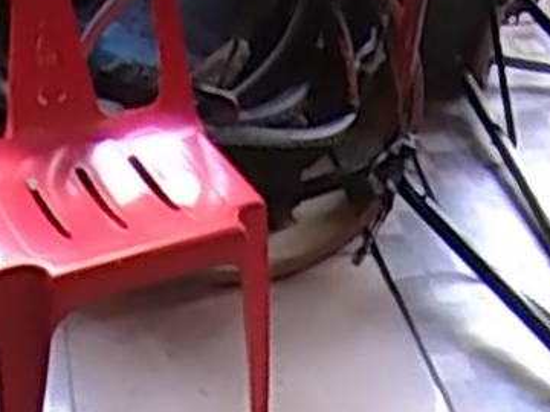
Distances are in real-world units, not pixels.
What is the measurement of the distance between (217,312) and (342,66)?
23.37 inches

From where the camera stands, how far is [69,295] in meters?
1.53

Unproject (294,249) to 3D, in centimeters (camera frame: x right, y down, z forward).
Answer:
(3.7, 8.3, 226.4)

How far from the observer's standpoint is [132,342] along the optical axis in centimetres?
202.4

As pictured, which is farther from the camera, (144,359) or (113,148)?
(144,359)

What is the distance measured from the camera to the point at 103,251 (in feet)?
5.09

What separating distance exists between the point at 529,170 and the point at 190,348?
2.928 ft

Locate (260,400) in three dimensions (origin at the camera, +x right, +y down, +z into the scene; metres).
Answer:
(-0.022, 0.307, 1.891)

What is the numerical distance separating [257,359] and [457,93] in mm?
1064

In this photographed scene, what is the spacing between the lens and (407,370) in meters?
1.99

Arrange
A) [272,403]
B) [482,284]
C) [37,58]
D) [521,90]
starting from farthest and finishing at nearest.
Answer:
[521,90] → [482,284] → [272,403] → [37,58]

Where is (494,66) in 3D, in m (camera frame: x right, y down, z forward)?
(0.492, -0.313, 2.608)

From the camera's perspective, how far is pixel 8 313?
152.5 centimetres

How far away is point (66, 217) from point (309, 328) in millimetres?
567

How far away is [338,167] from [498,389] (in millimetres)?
575

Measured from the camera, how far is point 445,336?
2077 mm

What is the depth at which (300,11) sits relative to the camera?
2.31 m

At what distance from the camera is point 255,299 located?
179.1 cm

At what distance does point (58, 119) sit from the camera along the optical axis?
5.753 feet

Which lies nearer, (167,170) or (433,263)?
(167,170)

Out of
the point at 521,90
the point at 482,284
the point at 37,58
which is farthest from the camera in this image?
the point at 521,90

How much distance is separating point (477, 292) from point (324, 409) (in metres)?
0.39

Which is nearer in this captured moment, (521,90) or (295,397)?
(295,397)
